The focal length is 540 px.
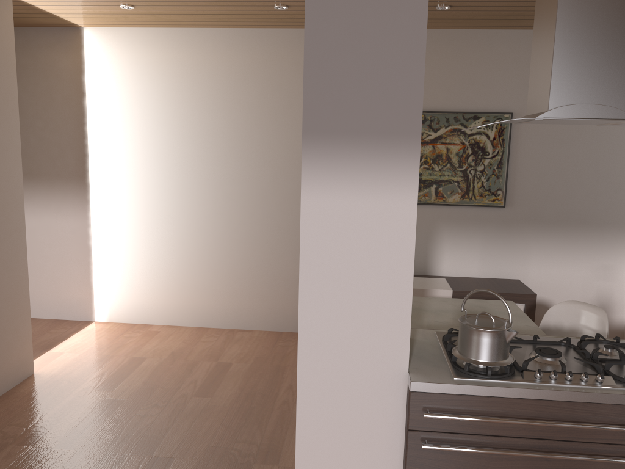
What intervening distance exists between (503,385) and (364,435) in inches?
21.0

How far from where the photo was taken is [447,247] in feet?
15.7

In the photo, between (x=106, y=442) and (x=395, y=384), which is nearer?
(x=395, y=384)

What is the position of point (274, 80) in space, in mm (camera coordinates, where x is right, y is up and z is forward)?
(-326, 1333, 4702)

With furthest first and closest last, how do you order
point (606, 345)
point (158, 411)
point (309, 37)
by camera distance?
point (158, 411) > point (606, 345) > point (309, 37)

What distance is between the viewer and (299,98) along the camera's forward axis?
471 cm

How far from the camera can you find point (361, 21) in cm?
177

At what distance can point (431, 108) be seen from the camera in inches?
182

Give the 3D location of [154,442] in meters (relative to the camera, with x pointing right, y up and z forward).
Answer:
(-0.91, -1.19, 3.11)

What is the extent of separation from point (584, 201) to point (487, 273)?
3.31 ft

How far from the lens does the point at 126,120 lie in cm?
488

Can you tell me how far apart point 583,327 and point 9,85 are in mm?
3899

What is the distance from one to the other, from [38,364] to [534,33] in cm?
403

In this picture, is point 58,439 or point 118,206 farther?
point 118,206

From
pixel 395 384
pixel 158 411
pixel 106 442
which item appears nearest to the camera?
pixel 395 384

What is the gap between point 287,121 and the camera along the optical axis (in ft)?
15.6

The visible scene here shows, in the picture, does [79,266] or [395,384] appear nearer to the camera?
[395,384]

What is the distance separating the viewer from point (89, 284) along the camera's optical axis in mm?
5153

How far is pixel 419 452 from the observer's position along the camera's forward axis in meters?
1.89

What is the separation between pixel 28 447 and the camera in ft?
9.92

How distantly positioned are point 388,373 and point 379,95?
38.3 inches

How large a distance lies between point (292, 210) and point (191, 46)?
5.51ft

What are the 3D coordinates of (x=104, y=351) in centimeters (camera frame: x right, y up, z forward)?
(-172, -96, 446)
